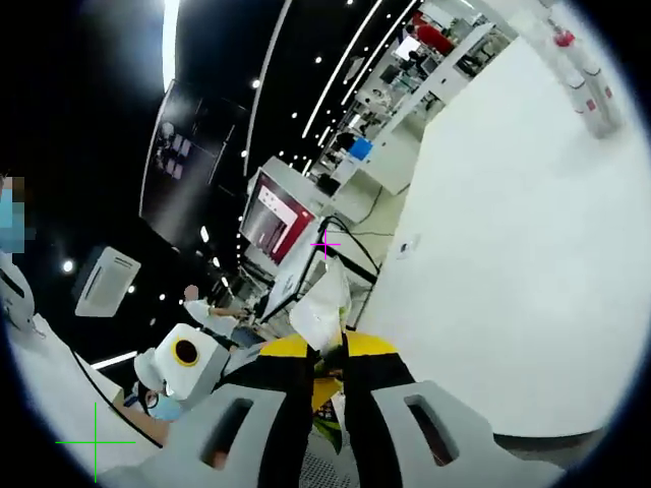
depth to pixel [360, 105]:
5.39 meters
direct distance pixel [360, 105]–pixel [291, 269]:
6.37 meters
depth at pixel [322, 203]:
4.54 meters
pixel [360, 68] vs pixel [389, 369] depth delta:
4.61 meters
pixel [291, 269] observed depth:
0.59 meters
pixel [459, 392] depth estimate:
0.16 meters
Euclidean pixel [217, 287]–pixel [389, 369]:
5.03 meters
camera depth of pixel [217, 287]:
4.31 meters
